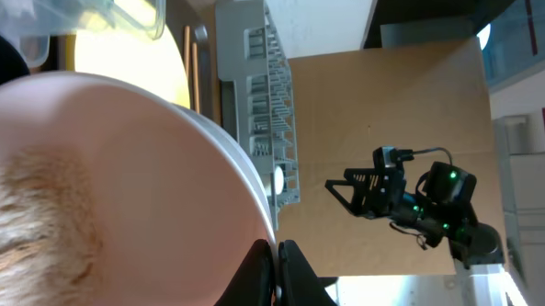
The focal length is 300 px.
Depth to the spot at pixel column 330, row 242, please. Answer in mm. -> ~1079 millimeters
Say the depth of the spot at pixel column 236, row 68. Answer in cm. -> ~57.4 centimeters
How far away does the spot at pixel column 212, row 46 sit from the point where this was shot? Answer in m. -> ~0.562 meters
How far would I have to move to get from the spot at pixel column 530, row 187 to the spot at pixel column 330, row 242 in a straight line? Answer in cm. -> ~290.8 centimeters
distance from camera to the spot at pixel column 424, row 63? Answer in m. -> ~1.048 meters
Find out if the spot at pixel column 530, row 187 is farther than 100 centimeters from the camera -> yes
